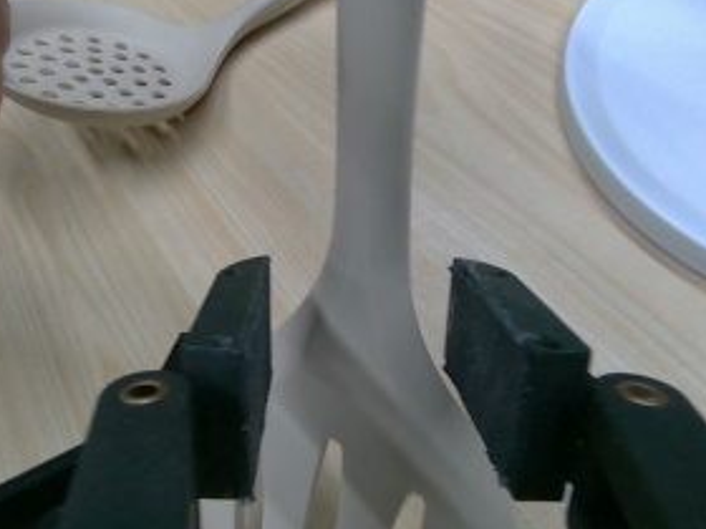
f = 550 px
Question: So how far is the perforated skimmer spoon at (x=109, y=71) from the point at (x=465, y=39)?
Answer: 6.6 inches

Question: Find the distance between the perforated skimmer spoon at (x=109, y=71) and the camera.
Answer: 9.8 inches

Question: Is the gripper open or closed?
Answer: The gripper is open, with a gap between its two dark fingers.

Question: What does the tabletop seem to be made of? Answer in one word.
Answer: Wood

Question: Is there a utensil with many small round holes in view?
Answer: Yes, a utensil with small round holes is at the upper left.

